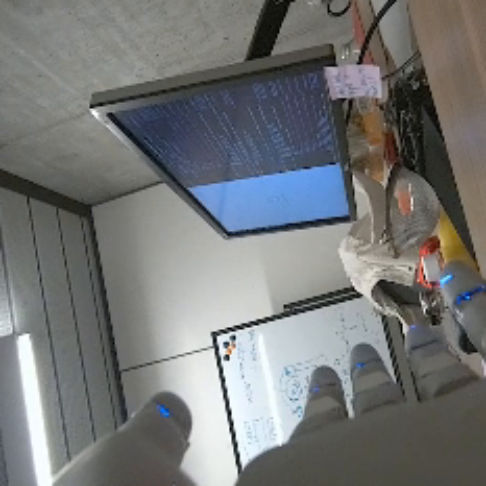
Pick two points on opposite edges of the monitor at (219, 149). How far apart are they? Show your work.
Actual size ≈ 36.1 cm
Opposite edges: (146, 160), (342, 132)
Apparent size = √((342 − 146)² + (160 − 132)²) = 198 px
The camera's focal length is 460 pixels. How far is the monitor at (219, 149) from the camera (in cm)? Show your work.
Depth = focal length × actual size ÷ apparent size = 460 × 36.1 ÷ 198 = 83.9 cm
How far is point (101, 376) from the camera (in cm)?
237.7
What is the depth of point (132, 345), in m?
2.533
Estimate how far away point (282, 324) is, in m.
2.103
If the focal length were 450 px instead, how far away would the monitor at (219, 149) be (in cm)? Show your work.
Depth = focal length × actual size ÷ apparent size = 450 × 36.1 ÷ 198 = 82.0 cm
